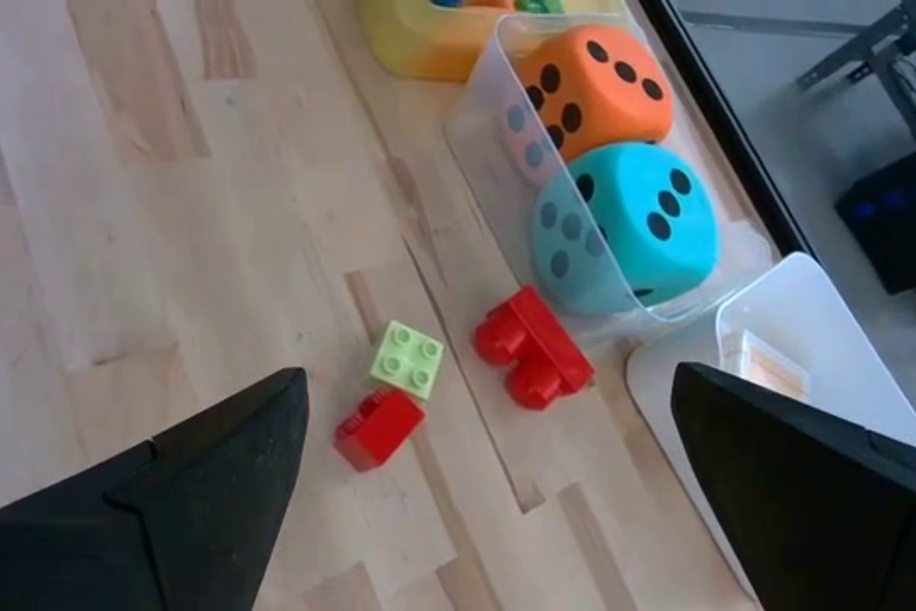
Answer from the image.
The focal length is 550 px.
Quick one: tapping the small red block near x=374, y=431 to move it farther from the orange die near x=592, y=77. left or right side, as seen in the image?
right
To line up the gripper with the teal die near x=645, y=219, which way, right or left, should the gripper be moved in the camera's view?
right
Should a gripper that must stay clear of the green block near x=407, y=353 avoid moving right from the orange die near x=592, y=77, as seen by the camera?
no
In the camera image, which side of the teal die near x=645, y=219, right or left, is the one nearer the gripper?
left
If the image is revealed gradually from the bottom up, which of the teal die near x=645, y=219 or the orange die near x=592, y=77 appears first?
the teal die
